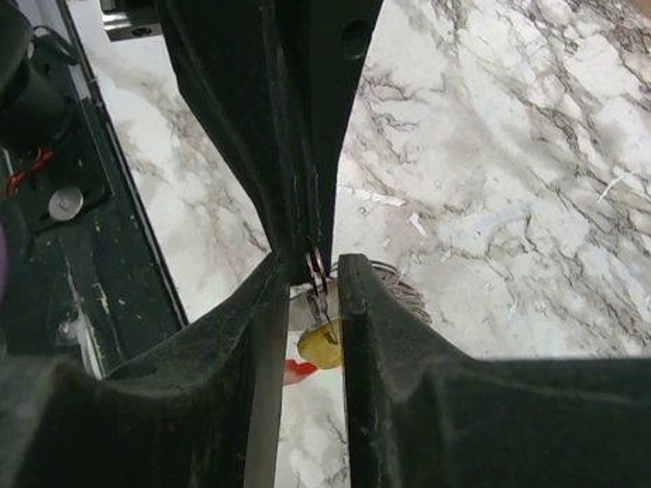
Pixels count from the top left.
gap fingertips the yellow-headed key @ (320, 342):
3.4 cm
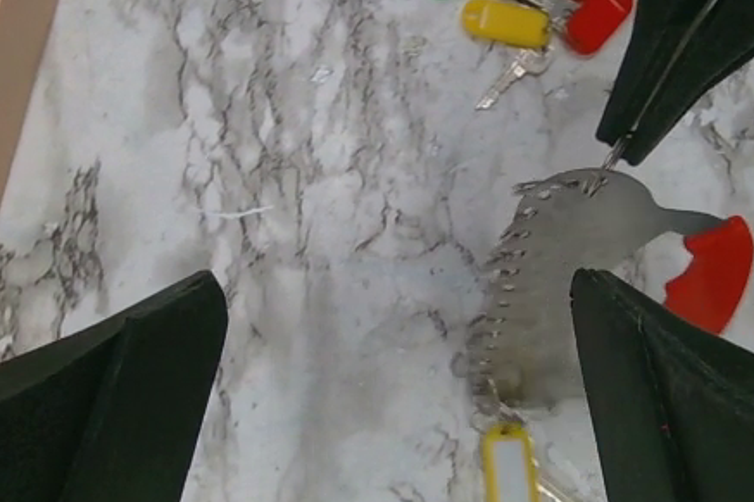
gap fingertips the yellow-tagged key @ (509, 478):
18.7 cm
